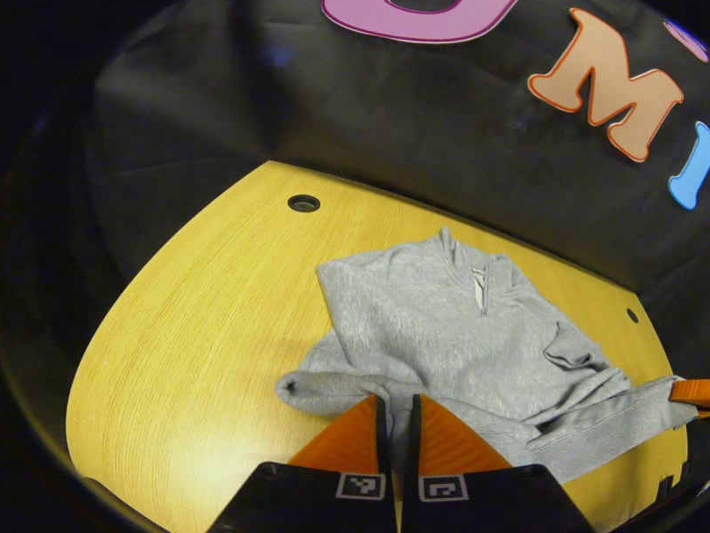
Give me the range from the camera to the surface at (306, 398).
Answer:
0.178 m
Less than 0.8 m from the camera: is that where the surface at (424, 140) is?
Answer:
yes
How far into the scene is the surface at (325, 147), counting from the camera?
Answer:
0.418 m
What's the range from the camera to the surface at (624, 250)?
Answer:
0.428 m
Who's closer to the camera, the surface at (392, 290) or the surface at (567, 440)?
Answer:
the surface at (567, 440)
